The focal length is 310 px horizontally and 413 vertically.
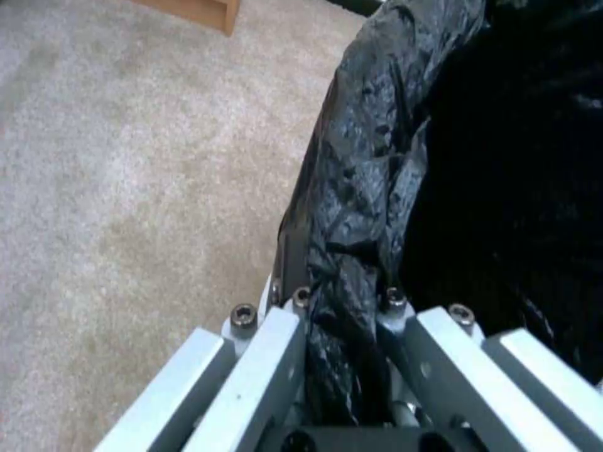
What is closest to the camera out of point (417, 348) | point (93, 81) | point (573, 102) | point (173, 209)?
point (417, 348)

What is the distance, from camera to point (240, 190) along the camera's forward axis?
0.515 m

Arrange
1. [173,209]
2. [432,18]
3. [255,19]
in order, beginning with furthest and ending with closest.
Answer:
[255,19], [173,209], [432,18]

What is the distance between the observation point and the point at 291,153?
595 millimetres

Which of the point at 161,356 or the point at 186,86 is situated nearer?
the point at 161,356

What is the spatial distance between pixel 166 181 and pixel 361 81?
17.00 inches

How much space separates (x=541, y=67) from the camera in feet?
0.532

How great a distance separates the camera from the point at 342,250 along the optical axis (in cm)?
10.4

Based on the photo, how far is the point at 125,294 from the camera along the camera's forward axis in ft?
1.255

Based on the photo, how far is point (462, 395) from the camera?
72mm

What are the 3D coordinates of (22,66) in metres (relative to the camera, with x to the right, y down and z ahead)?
(-0.472, -0.198, 0.511)

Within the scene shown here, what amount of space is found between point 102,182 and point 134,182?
4.1 cm

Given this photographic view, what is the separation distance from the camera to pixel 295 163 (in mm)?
583

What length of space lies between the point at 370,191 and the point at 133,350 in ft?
1.154

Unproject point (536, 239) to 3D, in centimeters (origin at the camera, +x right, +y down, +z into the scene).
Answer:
(15.0, 0.8, 19.7)

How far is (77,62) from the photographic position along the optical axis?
55.2 cm

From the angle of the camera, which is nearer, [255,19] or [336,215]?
[336,215]

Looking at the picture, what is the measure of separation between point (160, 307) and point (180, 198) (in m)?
0.141

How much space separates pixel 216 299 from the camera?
1.351ft

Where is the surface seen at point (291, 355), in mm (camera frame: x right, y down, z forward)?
(-3, 28, 86)

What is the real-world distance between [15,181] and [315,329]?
50.8 centimetres

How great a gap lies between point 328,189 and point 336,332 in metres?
0.037

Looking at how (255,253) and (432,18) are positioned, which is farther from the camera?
(255,253)
